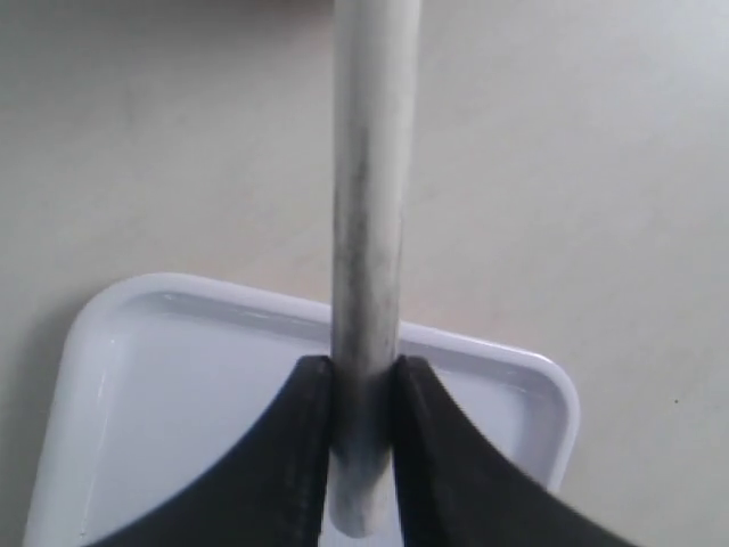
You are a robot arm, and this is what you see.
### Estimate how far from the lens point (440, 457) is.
Close to 3.1 in.

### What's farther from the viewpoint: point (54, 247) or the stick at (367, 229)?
point (54, 247)

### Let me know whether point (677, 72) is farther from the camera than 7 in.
Yes

